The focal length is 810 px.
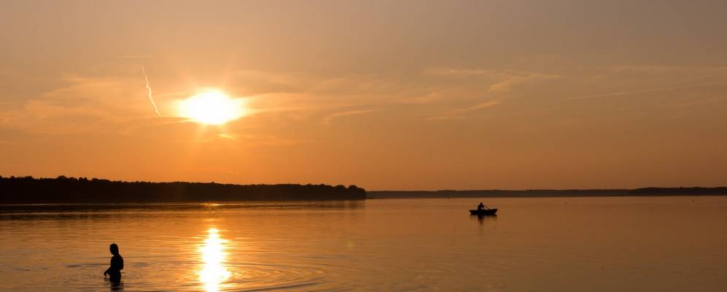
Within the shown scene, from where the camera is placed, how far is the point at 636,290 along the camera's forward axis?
3077 cm

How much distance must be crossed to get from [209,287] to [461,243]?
25.9m

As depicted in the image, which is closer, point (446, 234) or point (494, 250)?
point (494, 250)

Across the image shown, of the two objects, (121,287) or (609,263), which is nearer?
(121,287)

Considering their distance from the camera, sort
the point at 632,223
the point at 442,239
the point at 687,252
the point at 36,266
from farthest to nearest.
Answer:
the point at 632,223 → the point at 442,239 → the point at 687,252 → the point at 36,266

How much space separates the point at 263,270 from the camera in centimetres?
3625

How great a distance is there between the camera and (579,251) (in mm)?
46406

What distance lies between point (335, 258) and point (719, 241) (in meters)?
27.0

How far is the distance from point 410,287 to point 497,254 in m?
14.6

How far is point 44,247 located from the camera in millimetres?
50312

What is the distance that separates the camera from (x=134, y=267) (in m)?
38.2

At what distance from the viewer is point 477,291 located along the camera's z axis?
97.8 feet

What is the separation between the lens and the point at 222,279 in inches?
1303

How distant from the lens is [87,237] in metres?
59.8

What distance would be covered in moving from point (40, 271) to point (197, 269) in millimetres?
7011

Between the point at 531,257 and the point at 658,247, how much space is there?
36.8ft

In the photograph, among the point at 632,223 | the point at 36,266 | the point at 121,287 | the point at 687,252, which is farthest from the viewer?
the point at 632,223

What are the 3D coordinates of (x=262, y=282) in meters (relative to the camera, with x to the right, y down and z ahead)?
(-4.00, 5.40, 32.16)

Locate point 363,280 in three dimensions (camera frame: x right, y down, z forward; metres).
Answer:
(0.00, 5.50, 33.06)

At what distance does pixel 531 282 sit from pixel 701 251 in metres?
18.3

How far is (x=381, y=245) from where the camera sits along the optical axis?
51.5 metres

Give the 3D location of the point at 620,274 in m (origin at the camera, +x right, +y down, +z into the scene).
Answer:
(11.22, 5.61, 35.28)
